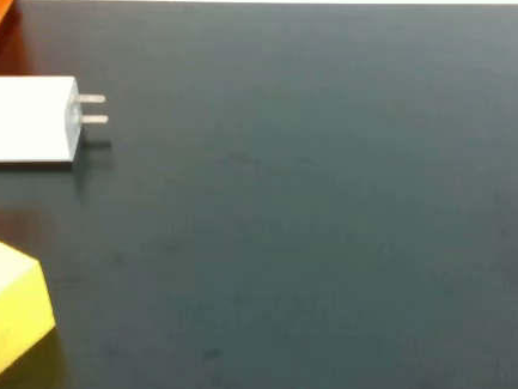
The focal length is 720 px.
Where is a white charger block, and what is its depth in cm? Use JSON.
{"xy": [12, 119], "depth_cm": 35.9}
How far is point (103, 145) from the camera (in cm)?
39.2
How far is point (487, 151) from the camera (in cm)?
40.0
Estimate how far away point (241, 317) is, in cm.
29.9
